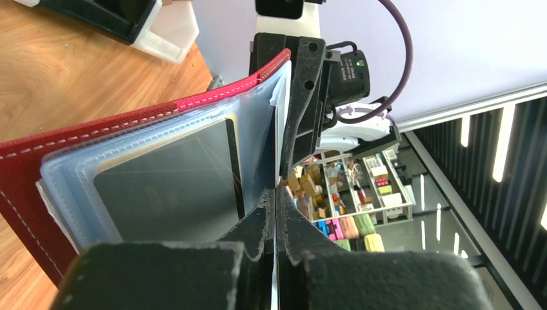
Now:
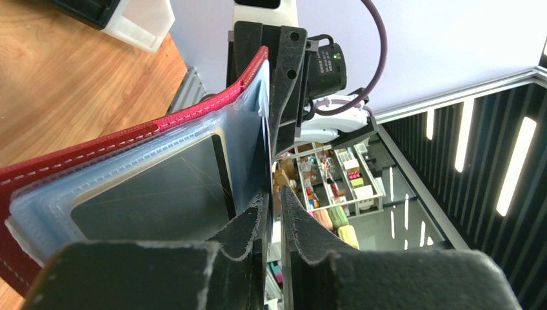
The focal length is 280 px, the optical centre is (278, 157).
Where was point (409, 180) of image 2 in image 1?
[442, 189]
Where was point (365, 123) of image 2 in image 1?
[387, 132]
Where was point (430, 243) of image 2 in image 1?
[464, 256]
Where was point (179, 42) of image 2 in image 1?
[205, 52]
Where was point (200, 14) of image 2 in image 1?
[225, 25]
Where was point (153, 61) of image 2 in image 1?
[179, 71]
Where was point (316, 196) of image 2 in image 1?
[342, 203]
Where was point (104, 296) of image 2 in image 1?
on the gripper
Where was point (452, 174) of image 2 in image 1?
[490, 184]
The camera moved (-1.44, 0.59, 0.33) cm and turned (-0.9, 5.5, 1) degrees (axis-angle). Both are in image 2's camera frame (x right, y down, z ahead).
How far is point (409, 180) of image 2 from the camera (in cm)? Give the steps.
Match in image 1: (442, 189)
Lens distortion: small
Without the rotation = (442, 189) rotated by (0.9, -5.5, -1) degrees = (408, 181)
Shift in x = 408 - 409 = -1 px, too small to triangulate
Depth by eye ~ 462.5 cm
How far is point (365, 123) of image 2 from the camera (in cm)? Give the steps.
Match in image 1: (387, 132)
Lens distortion: small
Without the rotation = (387, 132) rotated by (0.9, -5.5, -1) degrees = (357, 127)
Shift in x = 357 - 365 = -8 px, too small to triangulate
Depth by eye ~ 53.2 cm
